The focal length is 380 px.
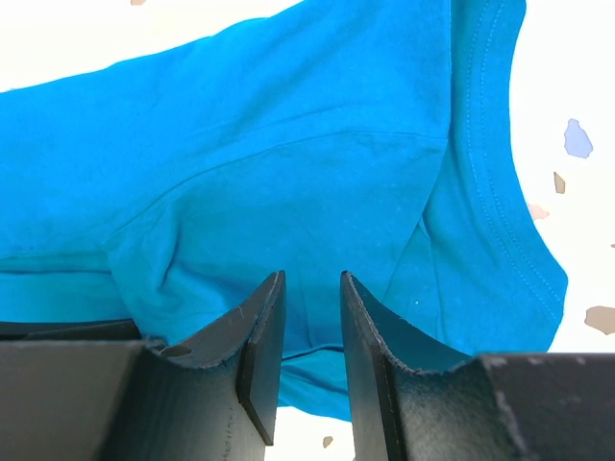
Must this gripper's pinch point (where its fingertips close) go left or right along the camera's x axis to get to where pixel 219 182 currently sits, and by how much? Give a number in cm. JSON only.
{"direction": "left", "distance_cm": 5.5}

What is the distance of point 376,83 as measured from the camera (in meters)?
0.201

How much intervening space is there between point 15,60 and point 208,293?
19.3 centimetres

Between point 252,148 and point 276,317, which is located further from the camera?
point 252,148

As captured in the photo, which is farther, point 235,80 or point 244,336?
point 235,80

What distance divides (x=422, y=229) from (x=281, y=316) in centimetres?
11.0

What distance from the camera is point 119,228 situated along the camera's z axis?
0.239 meters

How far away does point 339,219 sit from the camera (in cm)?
21.5

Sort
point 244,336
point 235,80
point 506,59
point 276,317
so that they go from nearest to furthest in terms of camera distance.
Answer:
point 244,336, point 276,317, point 506,59, point 235,80

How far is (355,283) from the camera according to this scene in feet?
0.424

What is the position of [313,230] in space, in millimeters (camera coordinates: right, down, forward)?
(-1, -4, 218)

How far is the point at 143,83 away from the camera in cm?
22.2

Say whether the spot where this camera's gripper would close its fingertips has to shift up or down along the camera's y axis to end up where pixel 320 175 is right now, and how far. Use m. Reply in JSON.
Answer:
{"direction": "up", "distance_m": 0.052}

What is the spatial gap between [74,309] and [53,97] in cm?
13.9

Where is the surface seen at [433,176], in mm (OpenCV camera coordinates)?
(63, -32, 199)

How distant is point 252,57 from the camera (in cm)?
20.9

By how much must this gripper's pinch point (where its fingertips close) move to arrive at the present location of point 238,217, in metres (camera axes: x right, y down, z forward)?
(-0.044, -0.029, 0.075)

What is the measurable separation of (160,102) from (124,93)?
2.5 centimetres

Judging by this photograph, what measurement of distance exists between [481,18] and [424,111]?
0.177ft

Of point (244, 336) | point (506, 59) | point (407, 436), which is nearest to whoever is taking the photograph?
point (407, 436)

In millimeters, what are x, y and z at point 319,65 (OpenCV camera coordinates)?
(2, -93, 205)

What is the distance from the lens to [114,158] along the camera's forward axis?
232mm

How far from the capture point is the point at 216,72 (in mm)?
214

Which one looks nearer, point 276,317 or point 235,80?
point 276,317

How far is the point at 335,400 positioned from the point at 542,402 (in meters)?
0.220

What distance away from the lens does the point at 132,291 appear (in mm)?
240

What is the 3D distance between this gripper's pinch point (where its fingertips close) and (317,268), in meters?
0.072
